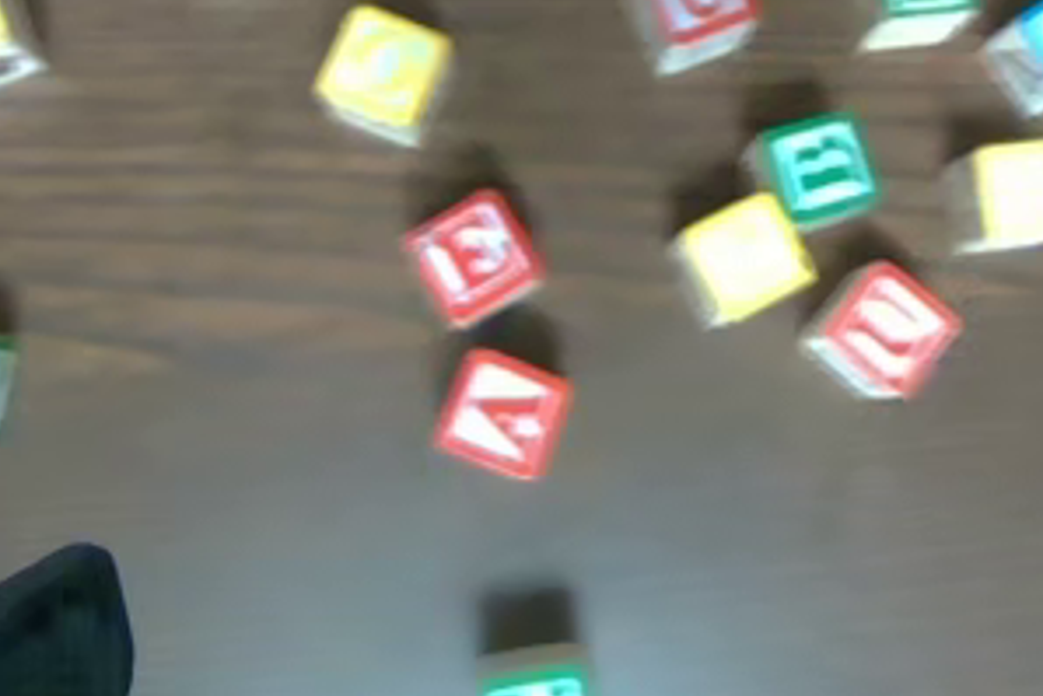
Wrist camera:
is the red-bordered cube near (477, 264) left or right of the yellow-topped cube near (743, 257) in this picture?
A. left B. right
A
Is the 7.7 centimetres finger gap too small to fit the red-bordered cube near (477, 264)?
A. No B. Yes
A
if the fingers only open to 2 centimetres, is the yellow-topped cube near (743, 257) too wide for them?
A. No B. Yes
B
